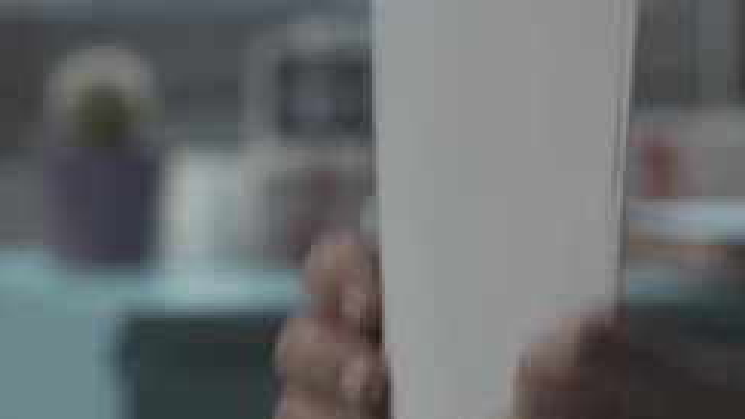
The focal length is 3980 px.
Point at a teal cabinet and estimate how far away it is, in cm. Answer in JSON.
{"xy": [224, 325], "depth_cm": 257.1}
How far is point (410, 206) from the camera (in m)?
1.51
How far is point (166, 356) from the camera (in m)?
2.56
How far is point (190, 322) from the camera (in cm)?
255.7
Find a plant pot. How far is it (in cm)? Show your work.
Position in the image: (102, 206)
Edge pixels: (83, 151), (123, 267)
Span in pixels = √((123 - 83)² + (267 - 151)²) = 123 px
Actual span ≈ 8.4 cm
Depth = focal length · actual span / span in pixels = 3980 · 8.4 / 123 = 271.8 cm
